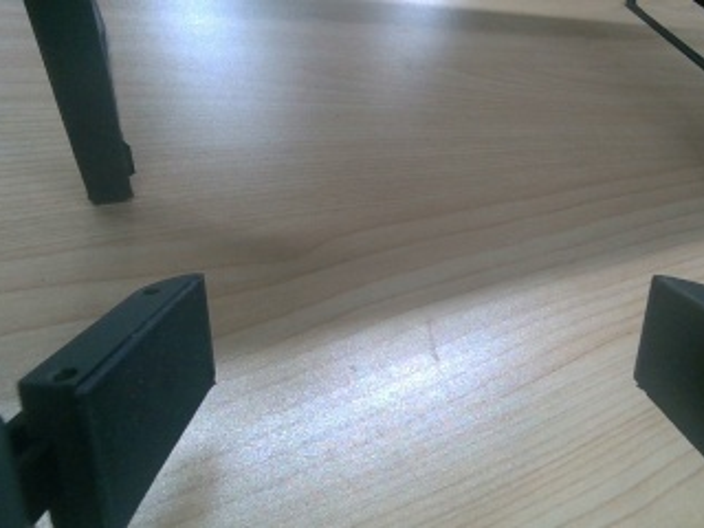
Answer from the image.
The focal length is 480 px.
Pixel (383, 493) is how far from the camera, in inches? It's about 4.5 in away.
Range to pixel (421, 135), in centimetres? Roughly 20.8 cm from the viewpoint.
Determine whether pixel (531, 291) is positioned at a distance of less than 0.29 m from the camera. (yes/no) Yes
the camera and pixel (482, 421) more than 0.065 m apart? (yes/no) Yes
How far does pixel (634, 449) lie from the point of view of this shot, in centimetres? Depth: 13.3 cm.
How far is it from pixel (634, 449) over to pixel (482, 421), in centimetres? Straight line: 4.7 cm.
